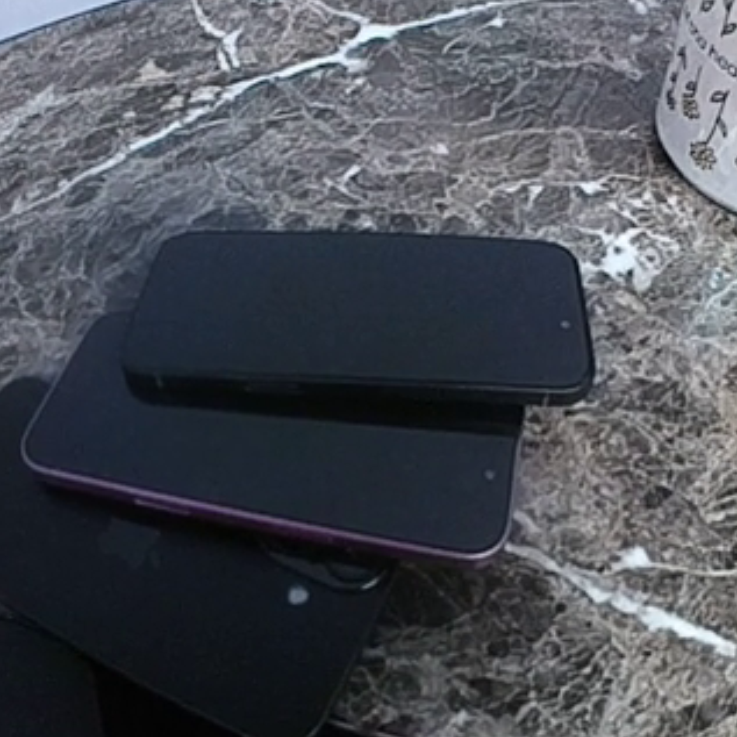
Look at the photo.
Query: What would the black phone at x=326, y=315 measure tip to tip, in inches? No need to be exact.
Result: 6 in.
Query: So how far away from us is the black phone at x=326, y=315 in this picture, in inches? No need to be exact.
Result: 10 in.
